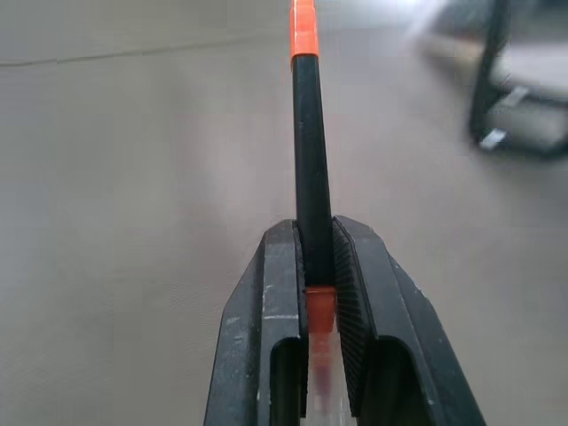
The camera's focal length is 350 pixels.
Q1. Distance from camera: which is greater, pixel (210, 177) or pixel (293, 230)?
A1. Pixel (210, 177)

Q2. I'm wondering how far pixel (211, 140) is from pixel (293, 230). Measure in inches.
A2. Around 3.0 inches

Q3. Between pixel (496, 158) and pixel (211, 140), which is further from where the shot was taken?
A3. Pixel (496, 158)

